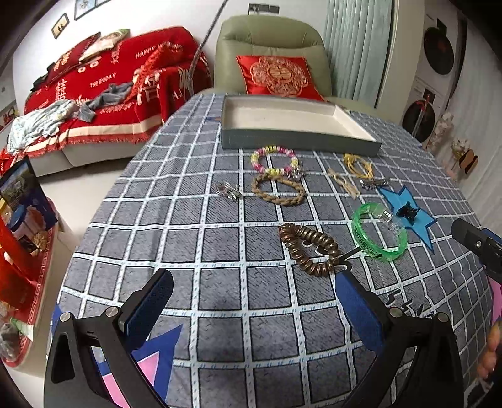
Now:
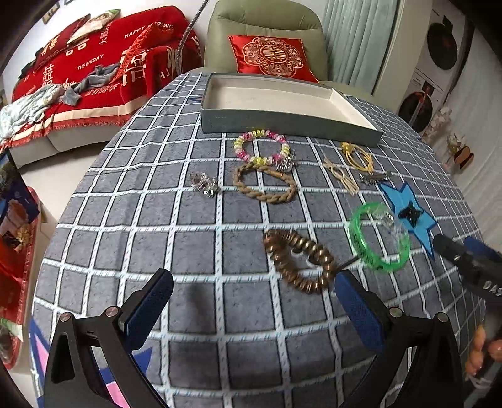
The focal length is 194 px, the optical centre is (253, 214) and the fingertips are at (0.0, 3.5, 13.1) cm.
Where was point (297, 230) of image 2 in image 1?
[306, 226]
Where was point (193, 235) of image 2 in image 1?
[220, 231]
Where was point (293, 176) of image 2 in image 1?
[302, 184]
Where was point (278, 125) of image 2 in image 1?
[287, 141]
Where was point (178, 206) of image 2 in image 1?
[206, 209]
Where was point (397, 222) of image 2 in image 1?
[395, 220]
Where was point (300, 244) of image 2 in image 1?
[310, 236]
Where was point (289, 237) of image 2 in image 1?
[300, 230]
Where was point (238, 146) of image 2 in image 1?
[255, 160]
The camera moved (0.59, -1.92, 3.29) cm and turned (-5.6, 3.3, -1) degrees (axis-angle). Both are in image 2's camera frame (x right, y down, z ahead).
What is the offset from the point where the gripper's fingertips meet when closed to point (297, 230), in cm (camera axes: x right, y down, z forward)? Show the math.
Same point in image 1: (306, 226)
Lens distortion: small
Corrected for the turn = (306, 226) rotated by (5.6, -3.3, 1) degrees = (294, 208)
Disparity in y = 208 - 230 = -22 px
Pixels from centre = 208 - 214 = -6 px
Depth = (focal length * move down - pixels from centre * move ahead) / disparity = (194 * (-1.92) - (-6) * 3.29) / (-22) = (-372.48 - (-19.74)) / (-22) = -352.74 / (-22) = 16.0 cm
Right of the camera = (x - centre x) * depth / focal length = (297 - 253) * 16.0 / 194 = 3.6 cm
Down from the camera = (y - centre y) * depth / focal length = (230 - 214) * 16.0 / 194 = 1.3 cm
Offset = (right, down, depth) - fingertips = (3.6, 1.3, 16.0) - (0.0, 3.5, 13.1) = (3.6, -2.2, 2.9) cm
Between the fingers? no
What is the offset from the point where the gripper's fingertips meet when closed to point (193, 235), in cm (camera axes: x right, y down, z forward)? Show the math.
Same point in image 1: (220, 231)
Lens distortion: small
Corrected for the turn = (220, 231) rotated by (5.6, -3.3, 1) degrees = (208, 211)
Disparity in y = 211 - 235 = -24 px
Pixels from centre = 211 - 214 = -3 px
Depth = (focal length * move down - pixels from centre * move ahead) / disparity = (194 * (-1.92) - (-3) * 3.29) / (-24) = (-372.48 - (-9.87)) / (-24) = -362.61 / (-24) = 15.1 cm
Right of the camera = (x - centre x) * depth / focal length = (193 - 253) * 15.1 / 194 = -4.7 cm
Down from the camera = (y - centre y) * depth / focal length = (235 - 214) * 15.1 / 194 = 1.6 cm
Offset = (right, down, depth) - fingertips = (-4.7, 1.6, 15.1) - (0.0, 3.5, 13.1) = (-4.7, -1.9, 2.0) cm
Between the fingers? no
